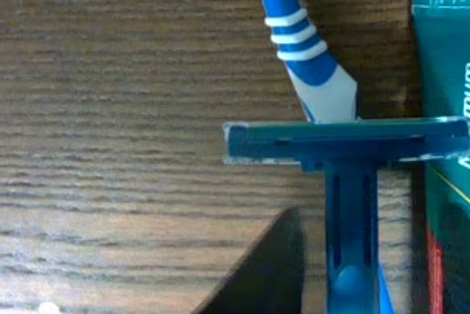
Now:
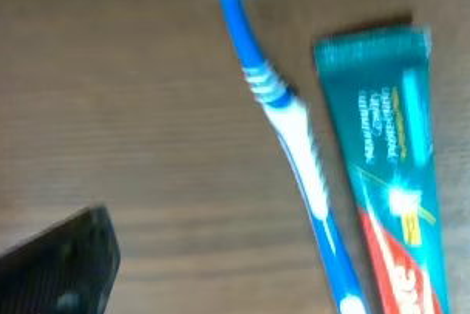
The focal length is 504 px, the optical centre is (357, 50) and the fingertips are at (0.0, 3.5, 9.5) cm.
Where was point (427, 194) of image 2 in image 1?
out of view
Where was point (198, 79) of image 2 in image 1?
[202, 28]
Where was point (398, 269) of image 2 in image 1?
out of view
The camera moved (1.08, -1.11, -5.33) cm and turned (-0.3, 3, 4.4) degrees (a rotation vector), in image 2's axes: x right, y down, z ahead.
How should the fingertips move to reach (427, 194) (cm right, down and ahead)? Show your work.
In image 1: out of view, so can't triangulate
Depth ≈ 14.8 cm
Right of the camera = (x - centre x) × depth / focal length = (427 - 357) × 14.8 / 504 = 2.1 cm
Down from the camera = (y - centre y) × depth / focal length = (194 - 50) × 14.8 / 504 = 4.2 cm
Offset = (right, down, depth) - fingertips = (2.1, 4.2, 14.8) - (0.0, 3.5, 9.5) = (2.1, 0.7, 5.3) cm
Would the fingertips close on that exact spot? no
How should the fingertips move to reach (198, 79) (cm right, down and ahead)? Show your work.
In image 1: (202, 28)
Lens distortion: small
With the camera's turn undone = (202, 28) rotated by (0.3, -3, -4.4) degrees = (171, 38)
Parallax in y = 38 - 79 = -41 px
Pixels from centre = 38 - 50 = -12 px
Depth = (focal length × move down - pixels from centre × move ahead) / parallax = (504 × (-1.11) - (-12) × (-5.33)) / (-41) = (-559.44 - 63.96) / (-41) = -623.4 / (-41) = 15.2 cm
Right of the camera = (x - centre x) × depth / focal length = (198 - 357) × 15.2 / 504 = -4.8 cm
Down from the camera = (y - centre y) × depth / focal length = (79 - 50) × 15.2 / 504 = 0.9 cm
Offset = (right, down, depth) - fingertips = (-4.8, 0.9, 15.2) - (0.0, 3.5, 9.5) = (-4.8, -2.6, 5.7) cm
Would the fingertips close on that exact spot? no
